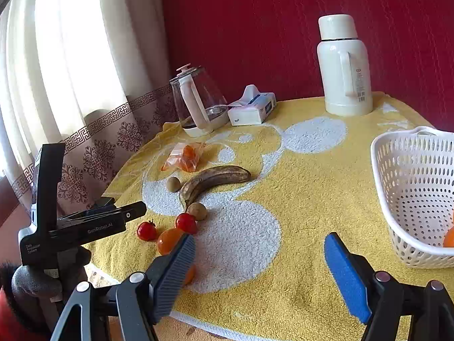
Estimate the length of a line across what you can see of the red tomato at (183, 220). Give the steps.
Physical size ≈ 3.0 cm
Endpoints: (176, 217), (197, 227)
Apparent size = √((197 − 176)² + (227 − 217)²) = 23 px
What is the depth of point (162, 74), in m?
0.932
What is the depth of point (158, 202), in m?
0.339
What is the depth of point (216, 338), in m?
0.140
